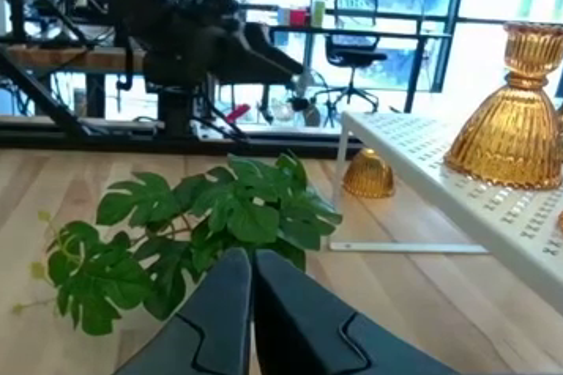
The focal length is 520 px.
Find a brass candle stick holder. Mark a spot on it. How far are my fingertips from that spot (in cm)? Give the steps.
Where the fingertips would meet: at (262, 280), depth ≈ 10.9 cm
Brass candle stick holder: at (503, 150), depth ≈ 30.0 cm
Forward = object depth - fingertip depth = 30.0 - 10.9 = 19.1 cm
Right of the fingertips ≈ 16.0 cm
Down from the fingertips ≈ -4.3 cm
Distance = sqrt(forward^2 + right^2 + down^2) = sqrt(19.1^2 + 16.0^2 + (-4.3)^2) = 25.3 cm
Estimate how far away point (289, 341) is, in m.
0.077
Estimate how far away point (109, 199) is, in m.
0.336
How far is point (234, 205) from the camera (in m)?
0.289
